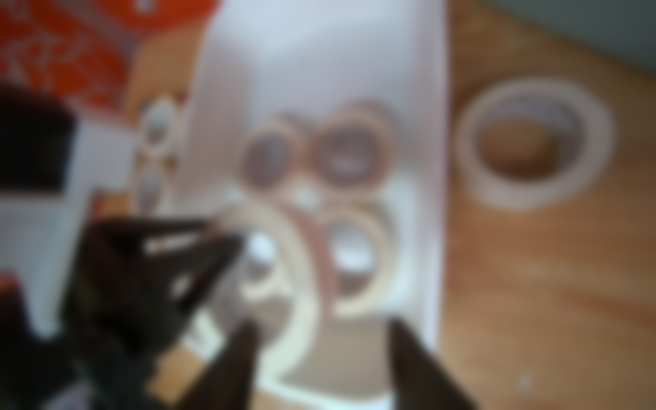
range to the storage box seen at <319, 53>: 37 centimeters
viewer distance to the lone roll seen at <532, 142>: 24 centimeters
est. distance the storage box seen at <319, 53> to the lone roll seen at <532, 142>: 31 centimeters
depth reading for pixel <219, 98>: 39 centimeters
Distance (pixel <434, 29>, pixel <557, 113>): 14 centimeters
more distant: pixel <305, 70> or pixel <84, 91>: pixel <84, 91>
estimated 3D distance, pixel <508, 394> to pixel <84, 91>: 95 centimeters
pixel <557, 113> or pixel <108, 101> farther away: pixel <108, 101>
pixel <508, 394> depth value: 22 centimeters
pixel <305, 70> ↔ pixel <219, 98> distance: 15 centimeters
